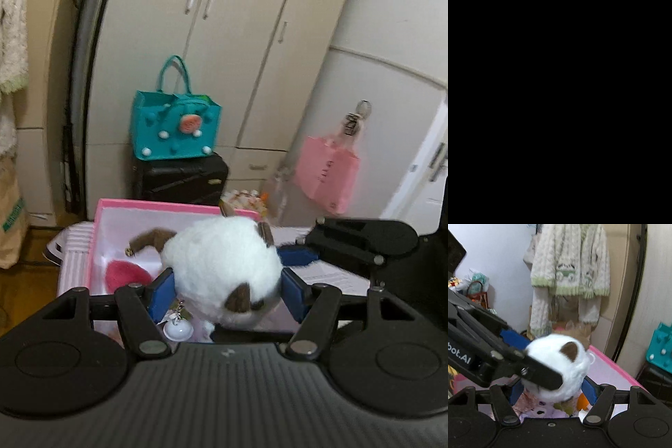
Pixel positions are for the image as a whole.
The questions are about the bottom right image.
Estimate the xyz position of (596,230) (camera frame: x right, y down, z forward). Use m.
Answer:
(0.262, -0.727, 0.742)

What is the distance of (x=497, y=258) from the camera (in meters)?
1.035

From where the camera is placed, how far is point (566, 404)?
0.857ft

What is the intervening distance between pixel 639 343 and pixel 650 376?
280 millimetres

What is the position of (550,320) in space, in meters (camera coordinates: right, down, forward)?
(-0.093, -0.159, 1.425)

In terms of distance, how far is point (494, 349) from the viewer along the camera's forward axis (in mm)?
79

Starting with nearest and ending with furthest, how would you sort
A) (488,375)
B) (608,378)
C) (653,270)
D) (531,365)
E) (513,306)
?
(488,375), (531,365), (608,378), (653,270), (513,306)

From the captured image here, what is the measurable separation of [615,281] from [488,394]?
1.110 metres

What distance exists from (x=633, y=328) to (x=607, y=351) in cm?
42.8

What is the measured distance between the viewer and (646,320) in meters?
0.790

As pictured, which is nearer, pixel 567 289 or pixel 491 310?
pixel 567 289

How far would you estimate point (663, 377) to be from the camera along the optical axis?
59.9 cm

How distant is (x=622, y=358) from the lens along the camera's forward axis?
997 mm

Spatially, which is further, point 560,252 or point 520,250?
point 520,250

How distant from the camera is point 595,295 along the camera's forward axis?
3.325ft

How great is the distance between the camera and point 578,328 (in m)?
1.076

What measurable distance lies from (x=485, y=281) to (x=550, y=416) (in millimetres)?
1136
